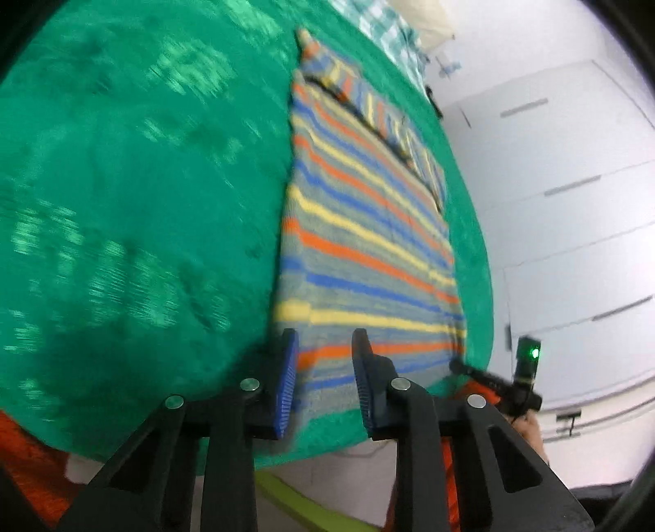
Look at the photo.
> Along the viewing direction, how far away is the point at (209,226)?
Around 0.132 m.
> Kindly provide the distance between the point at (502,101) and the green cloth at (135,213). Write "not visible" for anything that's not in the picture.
Around 2.326 m.
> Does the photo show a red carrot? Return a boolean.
False
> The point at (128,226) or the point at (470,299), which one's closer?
The point at (128,226).
